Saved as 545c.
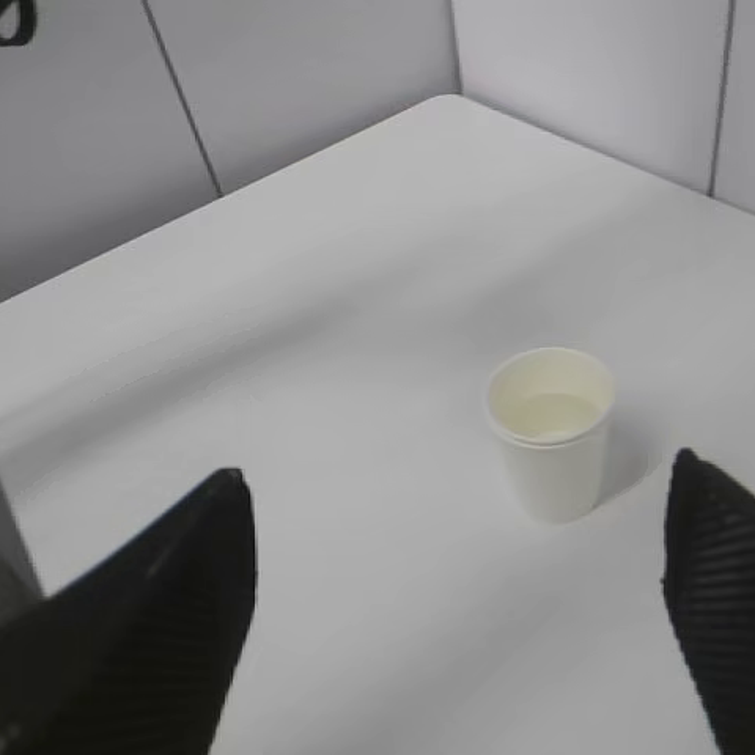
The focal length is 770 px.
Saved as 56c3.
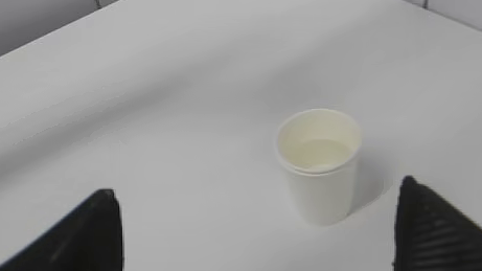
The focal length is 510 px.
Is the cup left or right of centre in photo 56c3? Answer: right
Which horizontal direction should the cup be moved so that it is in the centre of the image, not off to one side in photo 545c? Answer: left
